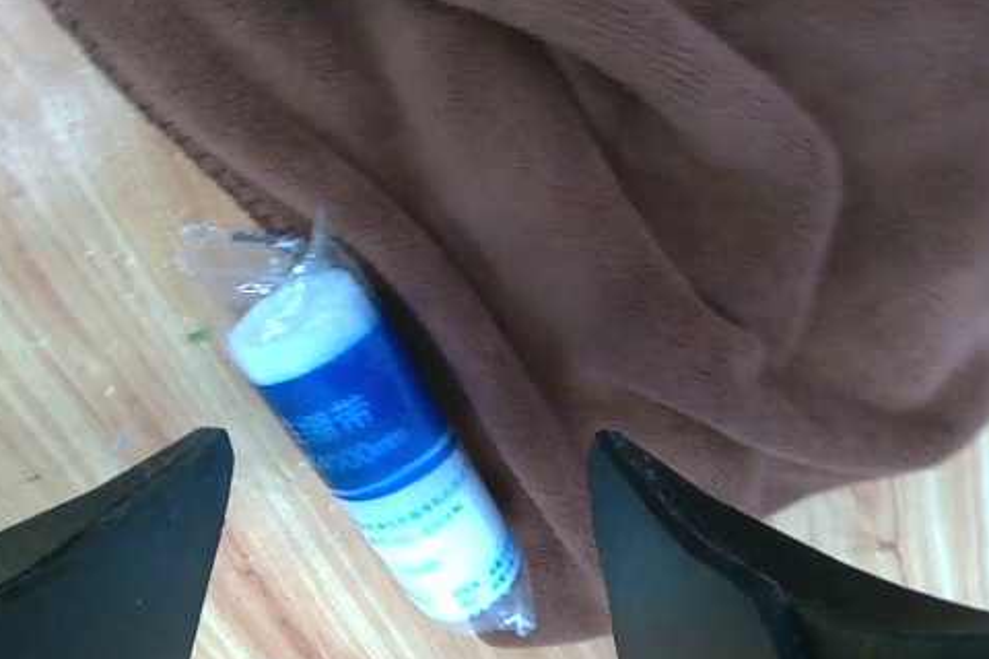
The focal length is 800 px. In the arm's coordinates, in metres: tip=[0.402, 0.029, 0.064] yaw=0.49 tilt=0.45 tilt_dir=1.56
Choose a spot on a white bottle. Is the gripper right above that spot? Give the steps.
White bottle: pixel (316, 349)
Where the gripper would land: (394, 413)
Error right in the image: about -0.014 m
Error up in the image: about 0.016 m
Image right, in the arm's axes = (cos(yaw), sin(yaw)) = (cos(0.49), sin(0.49)) = (0.882, 0.471)
Image up, in the arm's axes = (-sin(yaw), cos(yaw)) = (-0.471, 0.882)
Move = error right * image right + error up * image up = -0.014 * (0.882, 0.471) + 0.016 * (-0.471, 0.882) = (-0.020, 0.008) m
Goal = tip + move = (0.402, 0.029) + (-0.020, 0.008) = (0.382, 0.037) m
Distance to move = sqrt((-0.020)^2 + 0.008^2) = 0.022 m
Lined up (within 0.02 m)? 0.022 >= 0.02, so no
